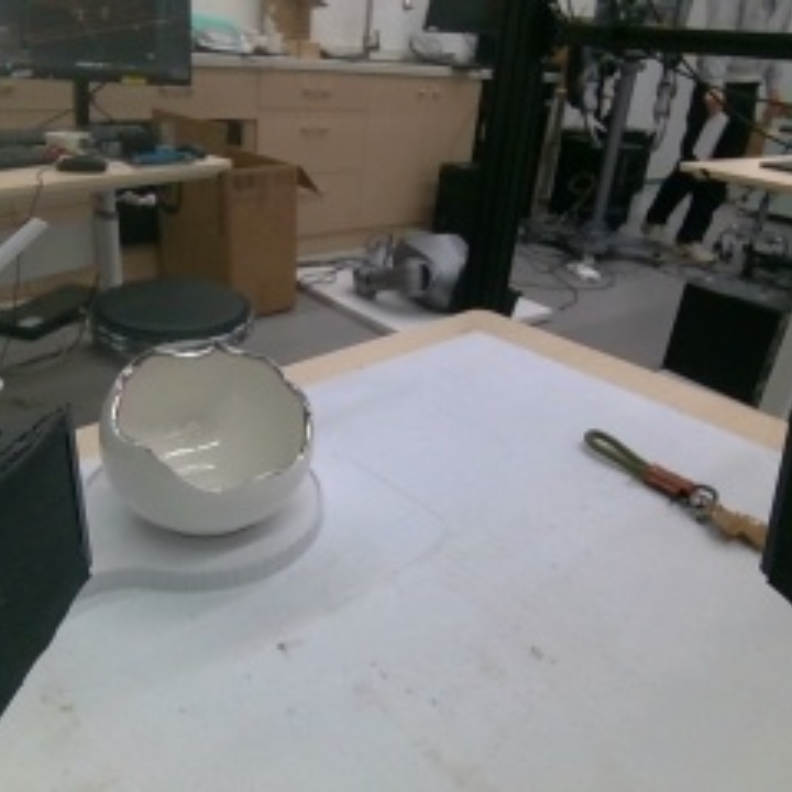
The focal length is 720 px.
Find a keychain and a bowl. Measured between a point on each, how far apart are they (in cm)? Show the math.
Keychain: pixel (694, 496), depth ≈ 55.0 cm
Bowl: pixel (206, 414), depth ≈ 50.5 cm
Offset across the image ≈ 37.2 cm
Depth offset = 55.0 − 50.5 = 4.5 cm
Distance = √(offset across the image² + depth offset²) = √(37.2² + 4.5²) = 37.5 cm
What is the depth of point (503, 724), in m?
0.370
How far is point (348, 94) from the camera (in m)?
3.157
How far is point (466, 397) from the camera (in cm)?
71.0
